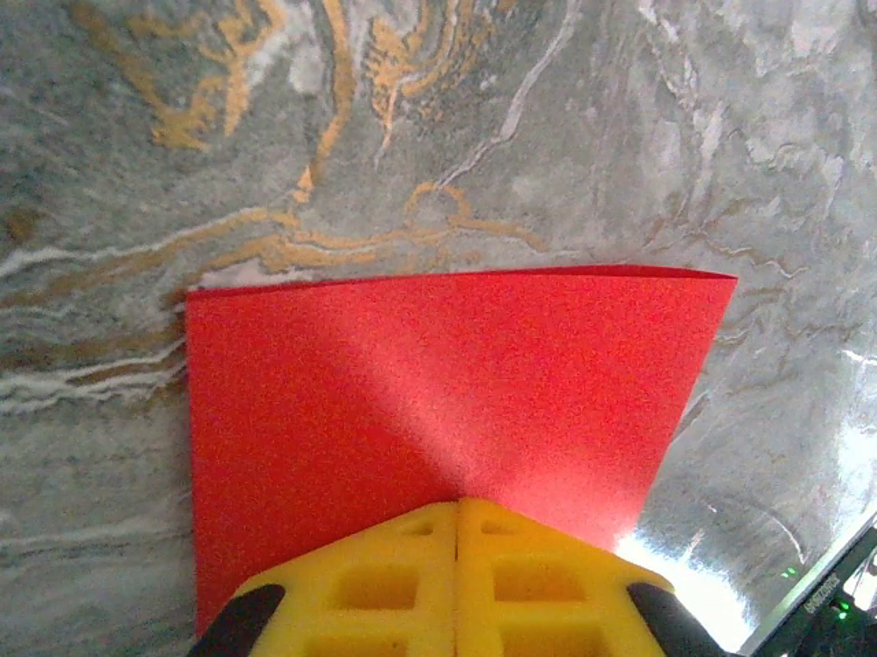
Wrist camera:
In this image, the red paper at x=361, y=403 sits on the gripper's left.
